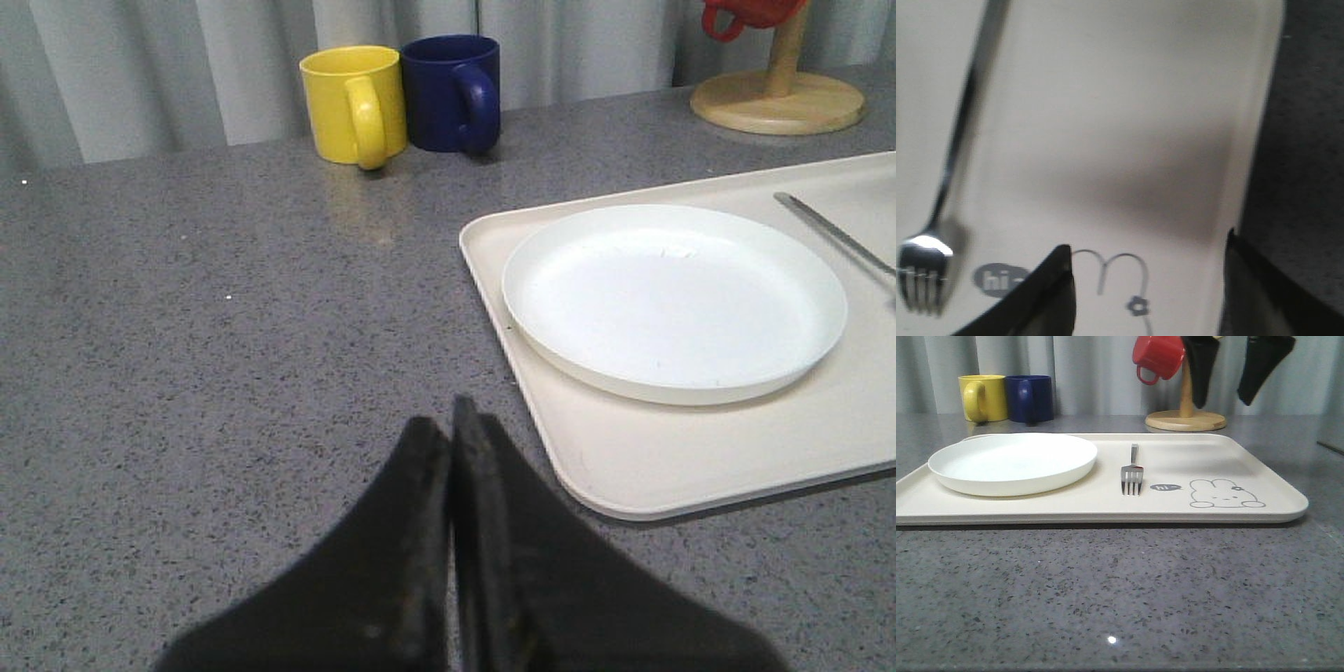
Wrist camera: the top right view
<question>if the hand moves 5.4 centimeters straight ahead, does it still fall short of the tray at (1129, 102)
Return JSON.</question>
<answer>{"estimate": true}</answer>
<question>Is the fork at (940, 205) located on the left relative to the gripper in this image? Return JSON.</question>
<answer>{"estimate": true}</answer>
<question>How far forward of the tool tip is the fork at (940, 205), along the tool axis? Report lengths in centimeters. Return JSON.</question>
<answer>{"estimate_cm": 8}</answer>
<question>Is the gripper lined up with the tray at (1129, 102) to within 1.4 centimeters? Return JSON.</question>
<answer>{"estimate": false}</answer>
